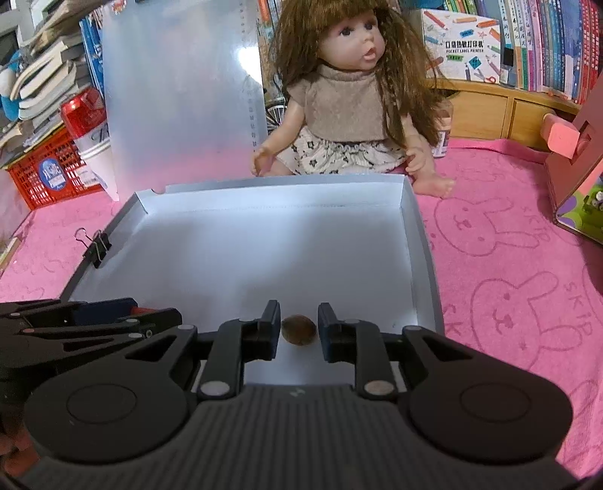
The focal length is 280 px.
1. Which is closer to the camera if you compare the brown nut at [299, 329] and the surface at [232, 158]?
the brown nut at [299, 329]
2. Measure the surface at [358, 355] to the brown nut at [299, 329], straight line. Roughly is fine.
10cm
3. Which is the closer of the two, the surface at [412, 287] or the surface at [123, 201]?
the surface at [412, 287]
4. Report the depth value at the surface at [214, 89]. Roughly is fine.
30cm
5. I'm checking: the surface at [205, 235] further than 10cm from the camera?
yep
